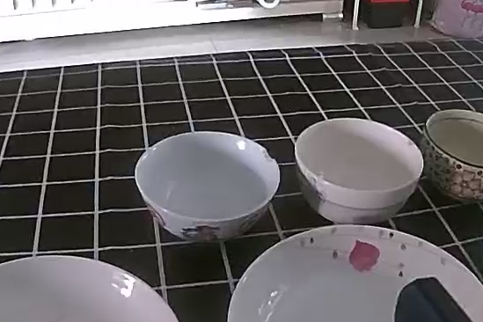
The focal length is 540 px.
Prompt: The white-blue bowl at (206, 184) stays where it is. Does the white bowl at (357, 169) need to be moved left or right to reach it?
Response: left

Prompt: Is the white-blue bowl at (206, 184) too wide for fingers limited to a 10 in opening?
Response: no

